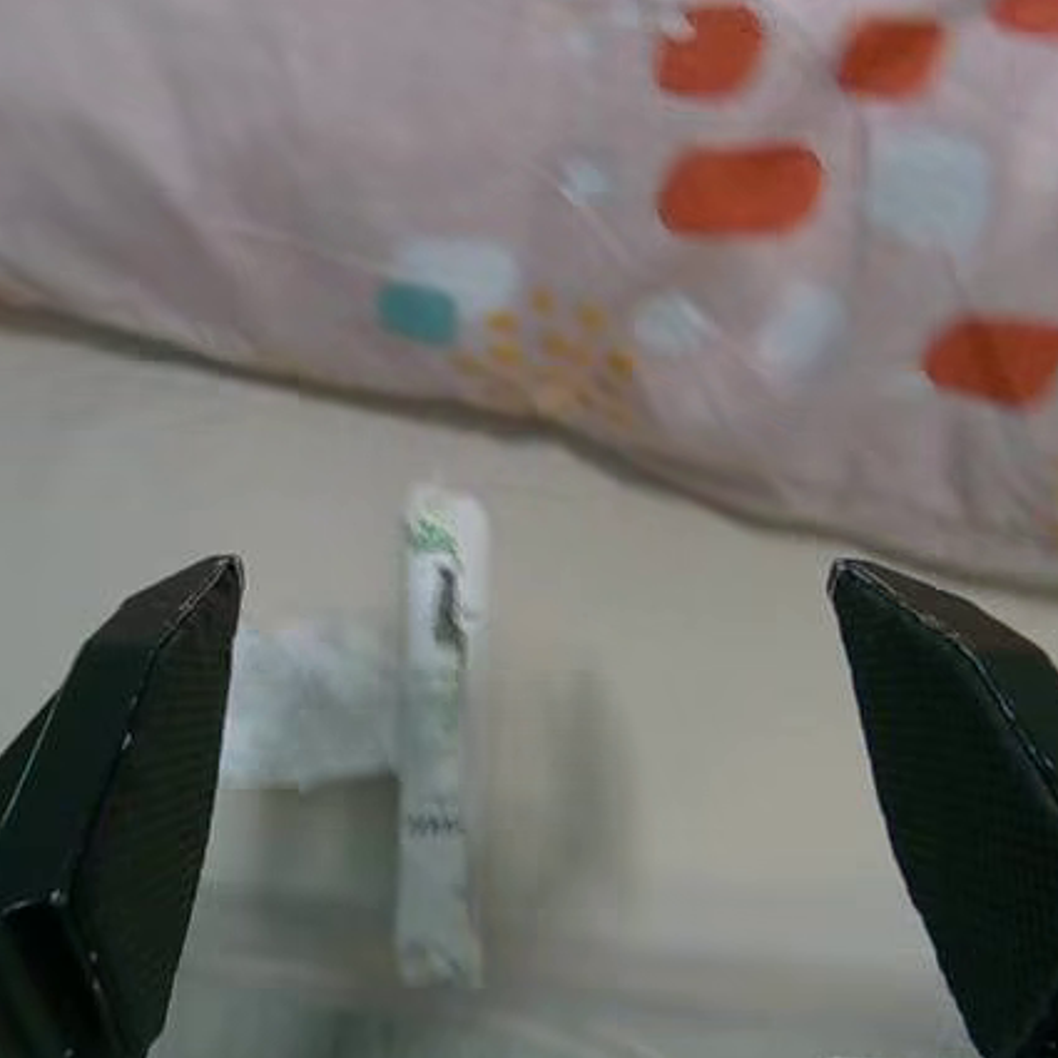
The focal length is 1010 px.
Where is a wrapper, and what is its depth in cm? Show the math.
Location: (436, 767)
Edges: (436, 985), (446, 489)
Size in pixels = √((446 − 436)² + (985 − 489)²) = 496 px
Real size ≈ 15.1 cm
Distance from the camera = focal length × real size / size in pixels = 1010 × 15.1 / 496 = 30.7 cm
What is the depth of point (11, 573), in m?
0.36
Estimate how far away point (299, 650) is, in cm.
32.5
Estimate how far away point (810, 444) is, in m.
0.27
